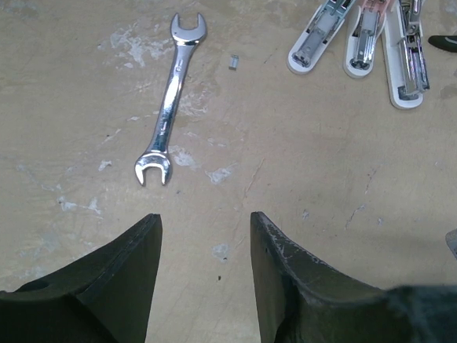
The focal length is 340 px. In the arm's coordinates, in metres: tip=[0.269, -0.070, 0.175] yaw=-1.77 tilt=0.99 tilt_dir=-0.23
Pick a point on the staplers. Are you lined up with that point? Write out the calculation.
Staplers: at (365, 17)
Where the gripper would land, going straight down: (208, 217)
Offset right in the picture ≈ 0.148 m
Offset up in the picture ≈ 0.187 m
Picture right, in the arm's axes = (cos(yaw), sin(yaw)) = (cos(-1.77), sin(-1.77)) = (-0.198, -0.980)
Picture up, in the arm's axes = (-sin(yaw), cos(yaw)) = (0.980, -0.198)
Move = offset right * picture right + offset up * picture up = 0.148 * (-0.198, -0.980) + 0.187 * (0.980, -0.198) = (0.154, -0.182) m
Target = tip + move = (0.269, -0.070) + (0.154, -0.182) = (0.423, -0.252) m
Length of the move = sqrt(0.154^2 + (-0.182)^2) = 0.238 m
Lined up (within 0.02 m)? 0.238 >= 0.02, so no
